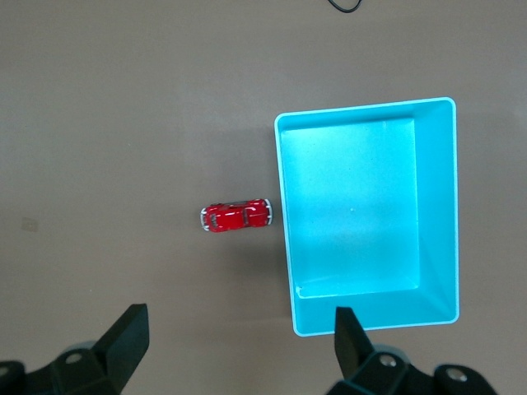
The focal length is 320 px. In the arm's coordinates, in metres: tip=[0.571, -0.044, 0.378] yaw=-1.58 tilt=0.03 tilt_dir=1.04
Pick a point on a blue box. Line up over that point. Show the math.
Blue box: at (368, 172)
Spot straight below the gripper: (262, 214)
Offset right in the image ~ 0.175 m
Offset up in the image ~ 0.064 m
Image right, in the arm's axes = (cos(yaw), sin(yaw)) = (cos(-1.58), sin(-1.58)) = (-0.009, -1.000)
Image up, in the arm's axes = (-sin(yaw), cos(yaw)) = (1.000, -0.009)
Move = offset right * image right + offset up * image up = 0.175 * (-0.009, -1.000) + 0.064 * (1.000, -0.009) = (0.062, -0.176) m
New position = tip + move = (0.571, -0.044) + (0.062, -0.176) = (0.633, -0.220) m
Length of the move = sqrt(0.062**2 + (-0.176)**2) = 0.187 m
Lined up before moving (within 0.02 m)? 0.187 >= 0.02, so no
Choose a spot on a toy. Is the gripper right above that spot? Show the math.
Toy: at (220, 217)
Spot straight below the gripper: (262, 214)
Offset right in the image ~ -0.066 m
Offset up in the image ~ -0.004 m
Image right, in the arm's axes = (cos(yaw), sin(yaw)) = (cos(-1.58), sin(-1.58)) = (-0.009, -1.000)
Image up, in the arm's axes = (-sin(yaw), cos(yaw)) = (1.000, -0.009)
Move = offset right * image right + offset up * image up = -0.066 * (-0.009, -1.000) + (-0.004) * (1.000, -0.009) = (-0.003, 0.066) m
New position = tip + move = (0.571, -0.044) + (-0.003, 0.066) = (0.568, 0.022) m
Length of the move = sqrt((-0.003)**2 + 0.066**2) = 0.066 m
Lined up (within 0.02 m)? 0.066 >= 0.02, so no
